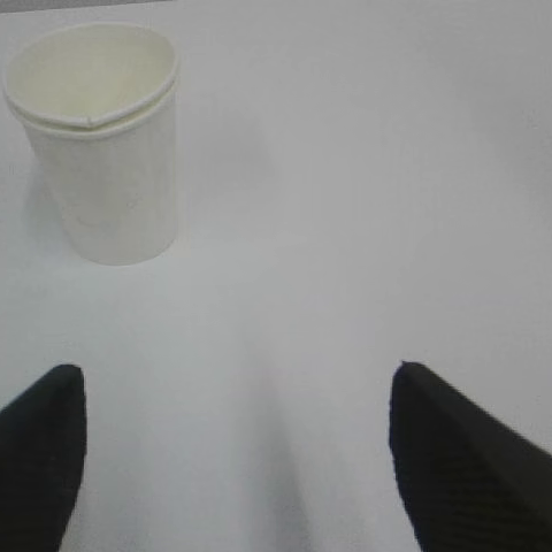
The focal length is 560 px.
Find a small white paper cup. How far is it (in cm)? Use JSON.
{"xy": [99, 143], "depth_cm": 20.1}
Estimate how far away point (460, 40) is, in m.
0.412
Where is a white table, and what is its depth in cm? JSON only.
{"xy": [377, 207], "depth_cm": 29.1}
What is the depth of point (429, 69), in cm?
38.6
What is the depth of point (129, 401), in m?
0.217
